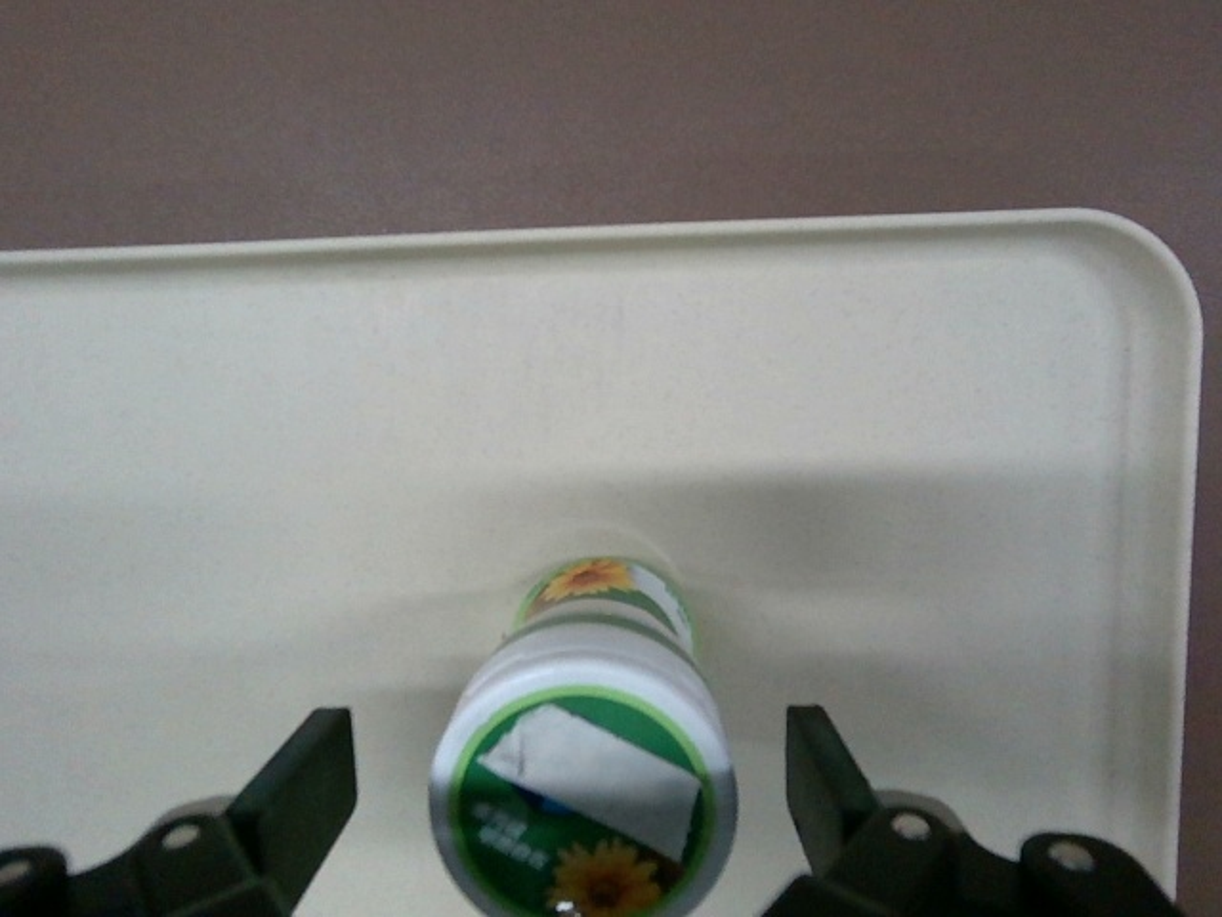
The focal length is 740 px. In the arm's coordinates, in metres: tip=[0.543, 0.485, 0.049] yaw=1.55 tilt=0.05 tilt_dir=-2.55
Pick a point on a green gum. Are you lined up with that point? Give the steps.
Green gum: at (589, 774)
Where the gripper would land: (573, 712)
Gap right in the image ≈ 0.005 m
Gap up in the image ≈ 0.001 m
Image right, in the arm's axes = (cos(yaw), sin(yaw)) = (cos(1.55), sin(1.55)) = (0.021, 1.000)
Image up, in the arm's axes = (-sin(yaw), cos(yaw)) = (-1.000, 0.021)
Move = gap right × image right + gap up × image up = 0.005 × (0.021, 1.000) + 0.001 × (-1.000, 0.021) = (-0.001, 0.005) m
Target = tip + move = (0.543, 0.485) + (-0.001, 0.005) = (0.542, 0.490) m
Length of the move = √((-0.001)² + 0.005²) = 0.005 m
Lined up (within 0.02 m)? 0.005 < 0.02, so yes
